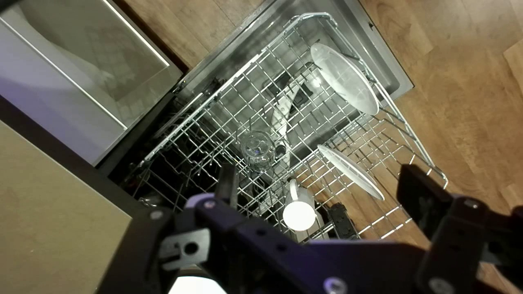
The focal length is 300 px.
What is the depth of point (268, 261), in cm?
8.1
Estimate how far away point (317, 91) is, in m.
0.77
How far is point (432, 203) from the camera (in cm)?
12.9
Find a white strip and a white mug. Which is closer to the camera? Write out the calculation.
White strip: at (106, 110), depth ~ 69.3 cm
White mug: at (298, 210), depth ~ 77.0 cm
Depths: 69.3 < 77.0
Closer to the camera: white strip
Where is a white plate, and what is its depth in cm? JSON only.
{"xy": [347, 166], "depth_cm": 71.4}
